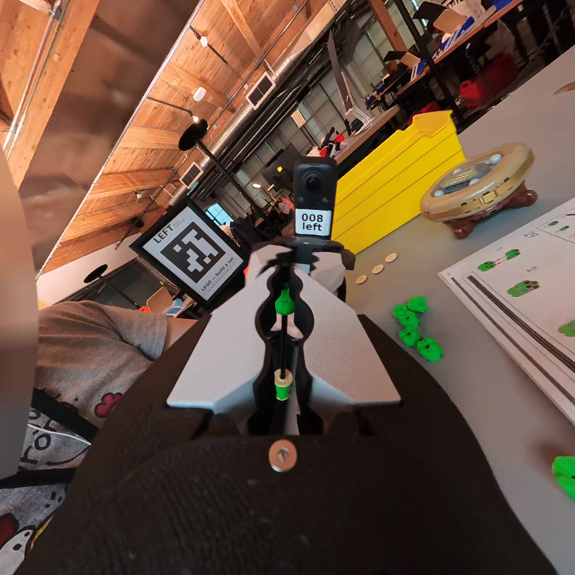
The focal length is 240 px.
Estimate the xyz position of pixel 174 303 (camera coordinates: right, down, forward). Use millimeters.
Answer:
(-1321, 183, 2812)

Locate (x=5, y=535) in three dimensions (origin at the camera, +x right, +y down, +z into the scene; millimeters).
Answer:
(-232, 204, 198)

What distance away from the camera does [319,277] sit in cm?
15.7

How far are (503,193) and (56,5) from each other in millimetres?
3554

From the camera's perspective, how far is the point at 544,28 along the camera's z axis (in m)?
1.96

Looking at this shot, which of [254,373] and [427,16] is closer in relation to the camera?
[254,373]

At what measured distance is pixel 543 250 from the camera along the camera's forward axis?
0.20 metres

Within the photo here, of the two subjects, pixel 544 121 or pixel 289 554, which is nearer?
pixel 289 554

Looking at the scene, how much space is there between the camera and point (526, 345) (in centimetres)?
15.4

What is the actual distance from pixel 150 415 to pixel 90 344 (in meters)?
0.39

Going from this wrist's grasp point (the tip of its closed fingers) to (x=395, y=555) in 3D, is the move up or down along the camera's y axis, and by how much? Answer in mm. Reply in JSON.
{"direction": "down", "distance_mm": 56}

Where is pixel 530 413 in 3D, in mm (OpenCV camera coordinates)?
(135, 70, 134)

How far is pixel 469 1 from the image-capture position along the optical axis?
2533 millimetres

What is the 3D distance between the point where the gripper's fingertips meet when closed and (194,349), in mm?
86

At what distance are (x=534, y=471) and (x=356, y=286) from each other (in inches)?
10.50

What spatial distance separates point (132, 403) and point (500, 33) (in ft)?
15.89

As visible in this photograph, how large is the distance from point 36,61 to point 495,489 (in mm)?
3806

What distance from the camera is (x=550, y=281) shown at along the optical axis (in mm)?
176

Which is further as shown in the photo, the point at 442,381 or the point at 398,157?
the point at 398,157

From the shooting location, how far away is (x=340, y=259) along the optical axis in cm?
20.4

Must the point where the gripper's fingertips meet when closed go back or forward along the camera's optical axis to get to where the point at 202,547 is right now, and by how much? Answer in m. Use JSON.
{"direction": "back", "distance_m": 0.114}

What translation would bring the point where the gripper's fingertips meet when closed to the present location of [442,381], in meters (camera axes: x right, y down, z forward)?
(0.117, 0.083, 0.026)

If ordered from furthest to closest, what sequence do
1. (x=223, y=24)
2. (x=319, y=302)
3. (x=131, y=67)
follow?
(x=223, y=24)
(x=131, y=67)
(x=319, y=302)

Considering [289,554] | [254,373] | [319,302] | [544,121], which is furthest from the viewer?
[544,121]

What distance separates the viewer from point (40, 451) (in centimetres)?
24.7

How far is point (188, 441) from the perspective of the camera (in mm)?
56

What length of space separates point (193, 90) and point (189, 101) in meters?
0.85
